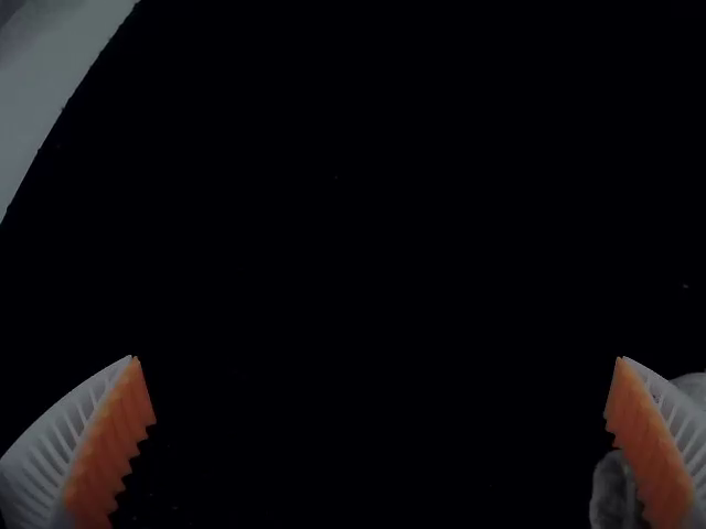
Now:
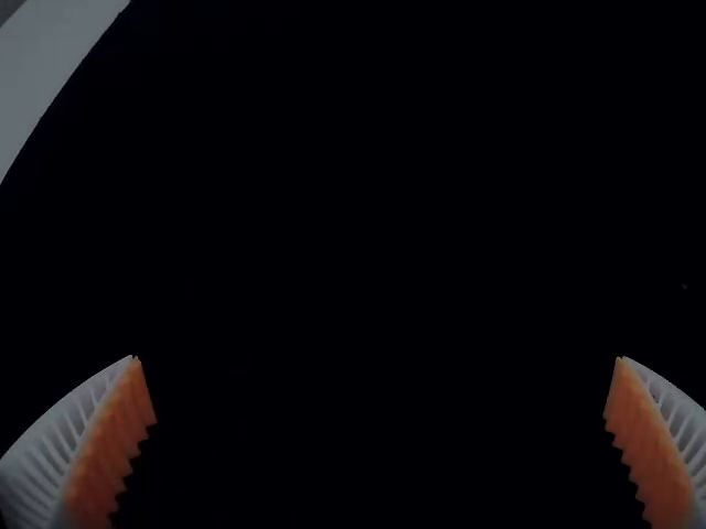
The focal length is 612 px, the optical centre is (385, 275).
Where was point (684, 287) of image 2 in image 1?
[682, 289]
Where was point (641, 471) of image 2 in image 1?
on the gripper
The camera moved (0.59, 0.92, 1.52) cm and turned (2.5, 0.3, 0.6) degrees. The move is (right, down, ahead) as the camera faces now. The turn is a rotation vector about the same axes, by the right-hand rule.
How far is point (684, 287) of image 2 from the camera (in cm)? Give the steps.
Match in image 1: (682, 289)
Lens distortion: too large to triangulate
Depth by eye: about 20.1 cm
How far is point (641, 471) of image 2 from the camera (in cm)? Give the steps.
Match in image 1: it moves with the camera, so can't triangulate
Depth by eye: about 10.2 cm
